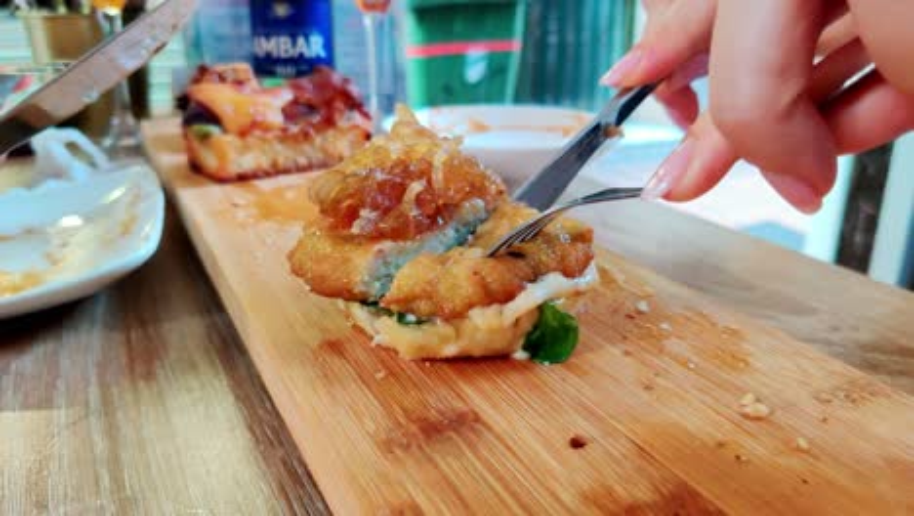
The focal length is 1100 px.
gripper opening for the green herb garnish at pixel column 551, row 335 = 1.6 cm
viewer distance to the food on bread behind at pixel column 270, row 124 = 52.1 cm
the food on bread behind at pixel column 270, row 124 max extent = 9.0 cm
the white plate at pixel column 520, row 135/the silver fork at pixel column 555, row 212 farther from lens = the white plate
